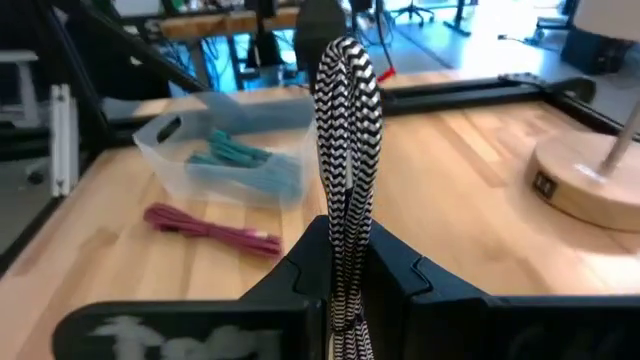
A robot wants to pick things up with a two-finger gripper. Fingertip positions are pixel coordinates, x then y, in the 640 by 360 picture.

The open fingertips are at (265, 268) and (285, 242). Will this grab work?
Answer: No

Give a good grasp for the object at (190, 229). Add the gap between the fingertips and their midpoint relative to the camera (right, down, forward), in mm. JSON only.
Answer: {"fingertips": [[199, 246], [220, 223]], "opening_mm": 34, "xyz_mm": [-112, 59, 336]}

